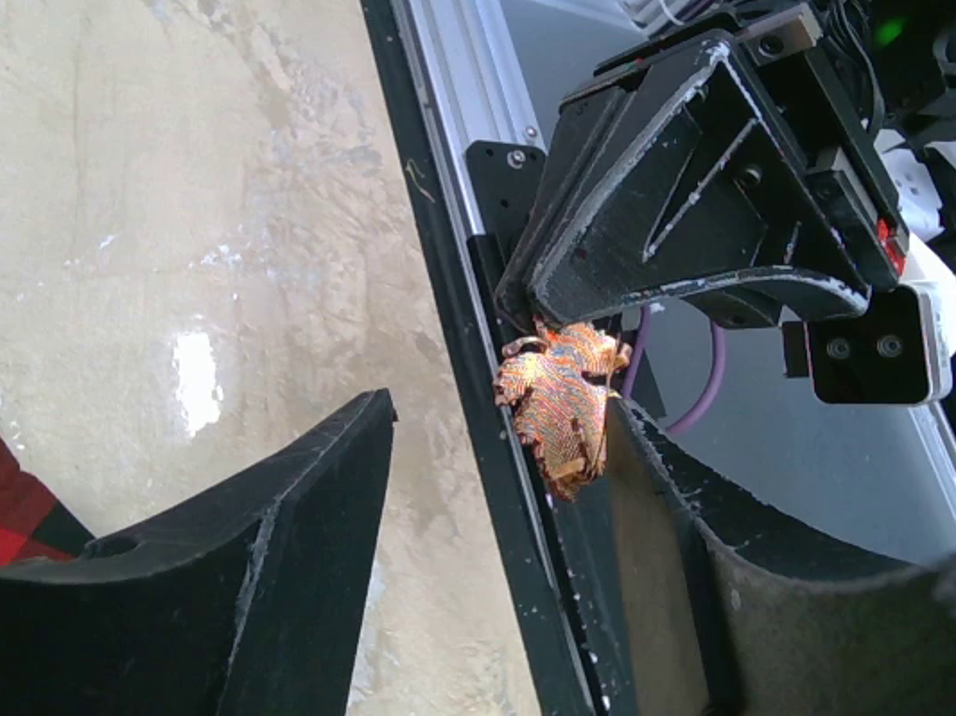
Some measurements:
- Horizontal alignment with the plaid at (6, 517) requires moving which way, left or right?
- Easy: left.
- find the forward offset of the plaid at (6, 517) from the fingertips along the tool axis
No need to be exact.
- 0.03 m.
